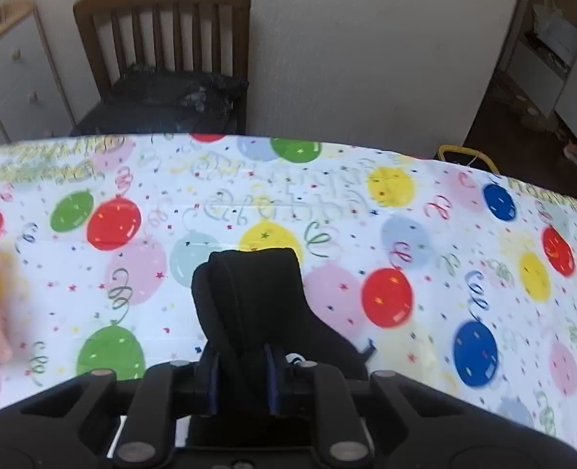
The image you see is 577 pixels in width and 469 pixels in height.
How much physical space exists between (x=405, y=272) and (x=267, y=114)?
0.853 meters

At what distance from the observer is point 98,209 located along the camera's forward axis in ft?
0.771

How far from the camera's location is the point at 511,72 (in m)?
2.088

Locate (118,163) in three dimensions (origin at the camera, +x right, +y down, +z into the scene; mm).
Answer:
(-136, -60, 265)

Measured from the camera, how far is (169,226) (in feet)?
0.757

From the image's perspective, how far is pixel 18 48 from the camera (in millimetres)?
582

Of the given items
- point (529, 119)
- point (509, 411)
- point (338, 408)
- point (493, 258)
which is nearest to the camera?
point (338, 408)

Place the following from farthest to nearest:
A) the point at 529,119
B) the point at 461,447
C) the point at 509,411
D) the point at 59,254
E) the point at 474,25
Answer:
the point at 529,119, the point at 474,25, the point at 59,254, the point at 509,411, the point at 461,447

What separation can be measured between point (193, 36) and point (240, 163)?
65.4 cm

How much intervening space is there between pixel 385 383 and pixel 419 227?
176 mm

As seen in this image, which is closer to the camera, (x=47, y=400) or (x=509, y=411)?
(x=47, y=400)

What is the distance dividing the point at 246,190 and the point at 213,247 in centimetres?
5.3

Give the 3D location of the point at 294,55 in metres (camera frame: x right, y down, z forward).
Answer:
(0.025, -0.457, 0.844)

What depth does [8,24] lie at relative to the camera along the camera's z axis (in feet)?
1.727

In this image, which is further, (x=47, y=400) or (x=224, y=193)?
(x=224, y=193)

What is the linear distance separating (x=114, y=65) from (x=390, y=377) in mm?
975

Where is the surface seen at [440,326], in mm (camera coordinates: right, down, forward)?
(95, 54, 203)

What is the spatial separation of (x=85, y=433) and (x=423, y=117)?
1.122m

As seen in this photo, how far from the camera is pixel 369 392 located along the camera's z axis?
9.2 centimetres

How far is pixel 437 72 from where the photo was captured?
881mm

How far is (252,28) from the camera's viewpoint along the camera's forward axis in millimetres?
776

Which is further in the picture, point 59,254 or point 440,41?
point 440,41

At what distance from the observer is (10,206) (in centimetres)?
23.0
